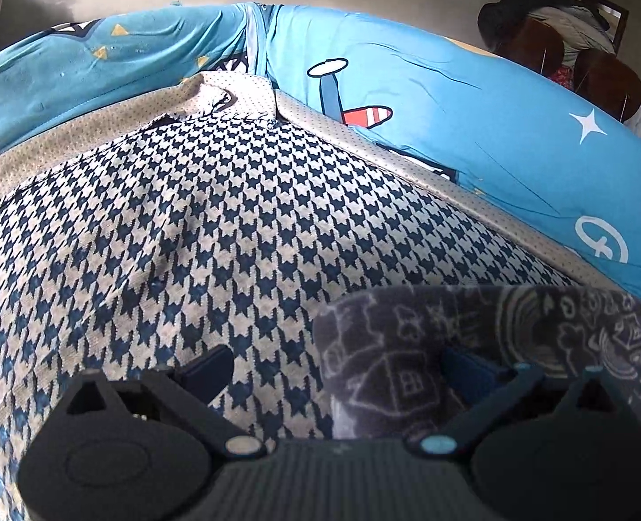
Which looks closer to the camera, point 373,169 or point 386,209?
point 386,209

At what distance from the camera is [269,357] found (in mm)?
189

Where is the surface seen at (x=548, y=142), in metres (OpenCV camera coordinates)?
(0.250, -0.135, 0.285)

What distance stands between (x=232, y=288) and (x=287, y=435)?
0.105 m

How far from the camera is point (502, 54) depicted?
3.972ft

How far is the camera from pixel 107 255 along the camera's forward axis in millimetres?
216

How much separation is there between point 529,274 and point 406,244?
128 mm

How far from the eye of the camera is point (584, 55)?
0.913m

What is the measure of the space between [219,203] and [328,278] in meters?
0.120

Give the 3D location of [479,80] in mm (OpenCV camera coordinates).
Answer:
(182, -214, 313)

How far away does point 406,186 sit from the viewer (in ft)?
1.133

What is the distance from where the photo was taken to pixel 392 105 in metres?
0.386

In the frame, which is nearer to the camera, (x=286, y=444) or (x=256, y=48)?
(x=286, y=444)

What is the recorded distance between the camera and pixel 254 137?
377 mm

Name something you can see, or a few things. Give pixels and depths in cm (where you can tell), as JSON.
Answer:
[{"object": "dark grey fleece garment", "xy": [421, 342]}, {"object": "blue backrest cover", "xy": [466, 120], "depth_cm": 33.7}, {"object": "houndstooth seat", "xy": [200, 231], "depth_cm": 25.4}]

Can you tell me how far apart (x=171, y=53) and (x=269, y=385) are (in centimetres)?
43.7

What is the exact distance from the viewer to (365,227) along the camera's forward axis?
28.6cm

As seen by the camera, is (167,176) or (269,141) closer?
(167,176)
